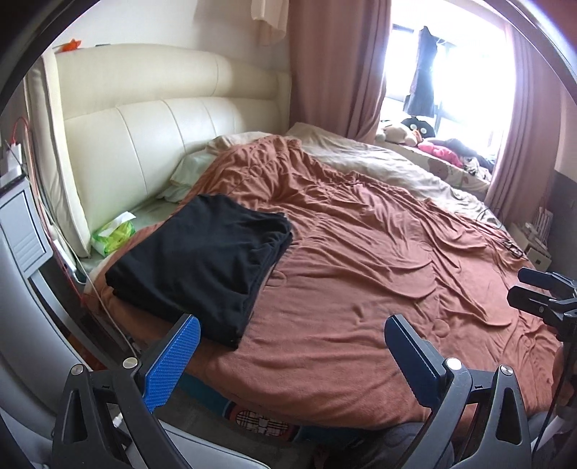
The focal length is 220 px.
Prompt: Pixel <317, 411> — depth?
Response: roughly 25.5 cm

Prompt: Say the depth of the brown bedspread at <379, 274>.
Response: roughly 49.9 cm

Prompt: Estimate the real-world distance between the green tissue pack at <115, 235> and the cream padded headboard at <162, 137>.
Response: roughly 38.0 cm

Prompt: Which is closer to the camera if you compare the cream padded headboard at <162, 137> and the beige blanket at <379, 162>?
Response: the cream padded headboard

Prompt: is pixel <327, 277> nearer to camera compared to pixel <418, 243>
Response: yes

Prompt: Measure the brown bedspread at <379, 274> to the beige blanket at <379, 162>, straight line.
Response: roughly 81.7 cm

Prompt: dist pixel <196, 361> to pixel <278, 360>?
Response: roughly 12.9 cm

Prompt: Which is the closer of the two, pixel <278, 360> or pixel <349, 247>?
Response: pixel <278, 360>

